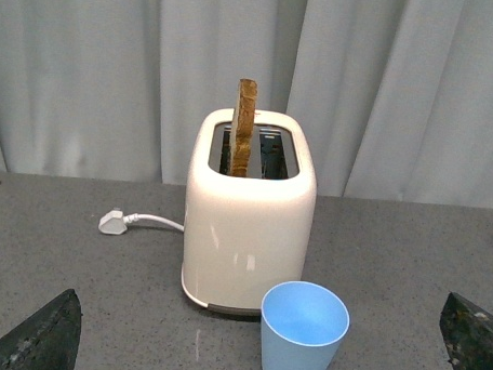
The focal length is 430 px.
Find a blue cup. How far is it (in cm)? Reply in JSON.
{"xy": [306, 320], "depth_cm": 42.7}
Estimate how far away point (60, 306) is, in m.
0.090
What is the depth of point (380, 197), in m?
0.718
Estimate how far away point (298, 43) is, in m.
0.579
